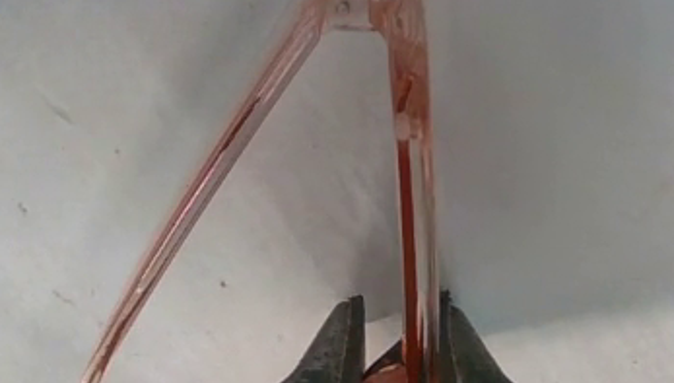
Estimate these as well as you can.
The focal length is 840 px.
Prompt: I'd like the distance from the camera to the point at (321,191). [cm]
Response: 14.3

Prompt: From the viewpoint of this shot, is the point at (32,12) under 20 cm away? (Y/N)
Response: Y.

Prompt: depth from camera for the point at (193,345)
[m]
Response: 0.174

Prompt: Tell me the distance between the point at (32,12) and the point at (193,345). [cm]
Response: 7.1

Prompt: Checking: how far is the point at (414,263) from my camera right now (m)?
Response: 0.142

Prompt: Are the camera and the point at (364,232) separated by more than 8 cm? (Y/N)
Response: Y.

